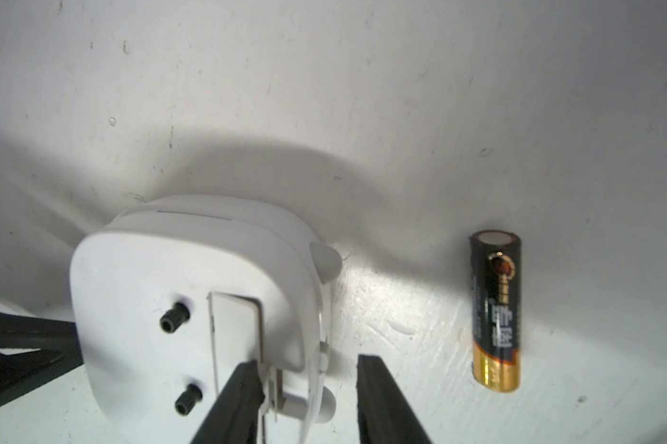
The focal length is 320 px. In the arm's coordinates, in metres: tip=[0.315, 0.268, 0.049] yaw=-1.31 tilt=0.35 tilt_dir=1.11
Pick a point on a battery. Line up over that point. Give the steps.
Battery: at (496, 313)
Going straight down, the gripper lands at: (291, 363)
Offset right in the picture ≈ 0.060 m
Offset up in the picture ≈ 0.012 m
Picture right, in the arm's axes = (cos(yaw), sin(yaw)) = (cos(-1.31), sin(-1.31)) = (0.258, -0.966)
Picture up, in the arm's axes = (-sin(yaw), cos(yaw)) = (0.966, 0.258)
Move = offset right × picture right + offset up × picture up = 0.060 × (0.258, -0.966) + 0.012 × (0.966, 0.258) = (0.027, -0.055) m
New position = tip + move = (0.315, 0.268) + (0.027, -0.055) = (0.342, 0.213) m
Distance to move = √(0.027² + (-0.055)²) = 0.061 m
Lined up to begin with (within 0.02 m)? 0.061 ≥ 0.02, so no
